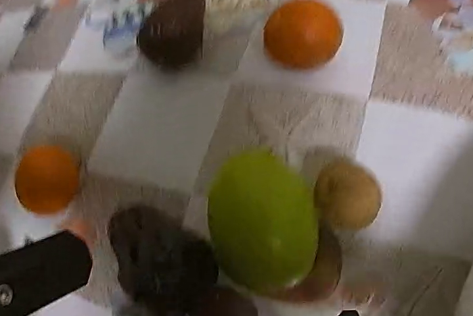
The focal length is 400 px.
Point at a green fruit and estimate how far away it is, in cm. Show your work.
Position in the image: (262, 212)
Opposite edges: (247, 151), (277, 288)
Size in pixels = sqrt((277 - 247)**2 + (288 - 151)**2) = 140 px
Real size ~ 4.8 cm
Depth = focal length * real size / size in pixels = 400 * 4.8 / 140 = 13.7 cm
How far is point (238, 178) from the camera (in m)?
0.136
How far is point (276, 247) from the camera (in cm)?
13.1
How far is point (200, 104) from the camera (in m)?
0.192
